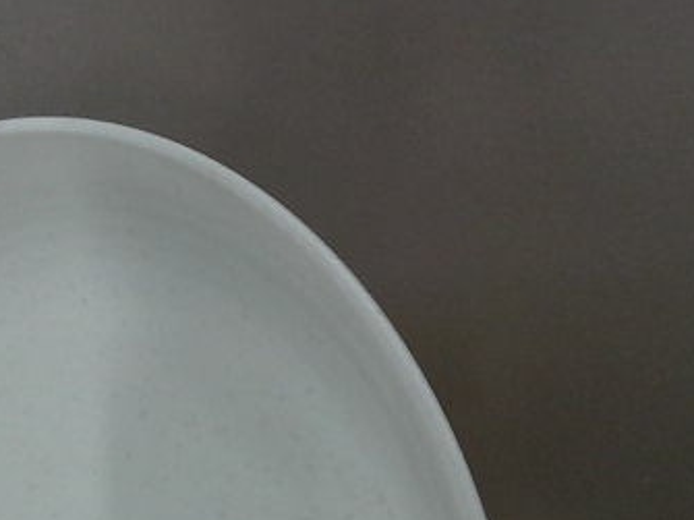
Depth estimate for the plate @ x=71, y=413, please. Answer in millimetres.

230

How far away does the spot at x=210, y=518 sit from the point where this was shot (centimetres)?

21.7

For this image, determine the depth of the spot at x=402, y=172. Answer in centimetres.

24.2

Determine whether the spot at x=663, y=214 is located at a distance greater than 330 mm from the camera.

no

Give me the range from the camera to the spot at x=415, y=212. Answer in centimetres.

24.0

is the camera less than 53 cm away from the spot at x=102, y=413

yes

